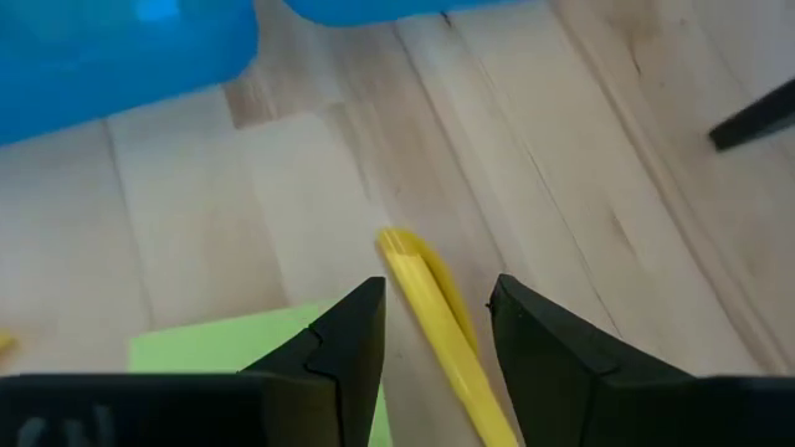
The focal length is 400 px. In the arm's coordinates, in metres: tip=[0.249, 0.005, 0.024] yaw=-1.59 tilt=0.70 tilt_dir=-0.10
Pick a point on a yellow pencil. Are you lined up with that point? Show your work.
Yellow pencil: pixel (435, 312)
Where the gripper would land, going straight down: (427, 307)
Offset right in the image ≈ 0.002 m
Offset up in the image ≈ -0.001 m
Image right, in the arm's axes = (cos(yaw), sin(yaw)) = (cos(-1.59), sin(-1.59)) = (-0.019, -1.000)
Image up, in the arm's axes = (-sin(yaw), cos(yaw)) = (1.000, -0.019)
Move = offset right × image right + offset up × image up = 0.002 × (-0.019, -1.000) + (-0.001) × (1.000, -0.019) = (-0.001, -0.002) m
New position = tip + move = (0.249, 0.005) + (-0.001, -0.002) = (0.248, 0.003) m
Length of the move = √((-0.001)² + (-0.002)²) = 0.002 m
Lined up (within 0.02 m)? 0.002 < 0.02, so yes
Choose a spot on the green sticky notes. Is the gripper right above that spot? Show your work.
Green sticky notes: pixel (237, 342)
Where the gripper would land, going straight down: (427, 307)
Offset right in the image ≈ -0.064 m
Offset up in the image ≈ -0.012 m
Image right, in the arm's axes = (cos(yaw), sin(yaw)) = (cos(-1.59), sin(-1.59)) = (-0.019, -1.000)
Image up, in the arm's axes = (-sin(yaw), cos(yaw)) = (1.000, -0.019)
Move = offset right × image right + offset up × image up = -0.064 × (-0.019, -1.000) + (-0.012) × (1.000, -0.019) = (-0.011, 0.064) m
New position = tip + move = (0.249, 0.005) + (-0.011, 0.064) = (0.238, 0.069) m
Length of the move = √((-0.011)² + 0.064²) = 0.065 m
Lined up (within 0.02 m)? 0.065 ≥ 0.02, so no
